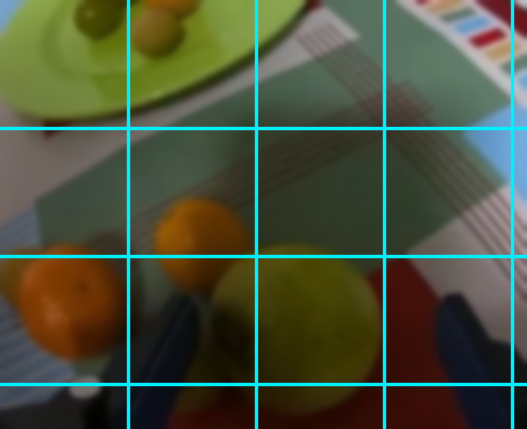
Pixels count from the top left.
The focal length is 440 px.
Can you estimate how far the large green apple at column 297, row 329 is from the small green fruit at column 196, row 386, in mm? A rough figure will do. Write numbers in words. Forty-one millimetres.
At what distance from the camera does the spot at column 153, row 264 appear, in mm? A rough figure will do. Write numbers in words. One hundred sixty-nine millimetres.
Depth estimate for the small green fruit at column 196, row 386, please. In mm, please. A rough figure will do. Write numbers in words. One hundred twenty-three millimetres.
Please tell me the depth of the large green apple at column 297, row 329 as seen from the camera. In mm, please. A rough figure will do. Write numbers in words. One hundred five millimetres.
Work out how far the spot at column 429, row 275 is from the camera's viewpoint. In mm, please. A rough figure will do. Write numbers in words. One hundred forty-eight millimetres.
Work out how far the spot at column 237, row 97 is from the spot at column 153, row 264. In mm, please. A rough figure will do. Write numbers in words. Ninety millimetres.
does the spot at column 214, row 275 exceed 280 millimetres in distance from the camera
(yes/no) No.
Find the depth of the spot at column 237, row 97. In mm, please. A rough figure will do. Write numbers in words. Two hundred six millimetres.
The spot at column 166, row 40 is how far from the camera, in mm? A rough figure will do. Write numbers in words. Two hundred thirteen millimetres.
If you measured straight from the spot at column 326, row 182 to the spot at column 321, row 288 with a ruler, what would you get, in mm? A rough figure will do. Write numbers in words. Seventy-four millimetres.
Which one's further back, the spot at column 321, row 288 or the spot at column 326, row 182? The spot at column 326, row 182.
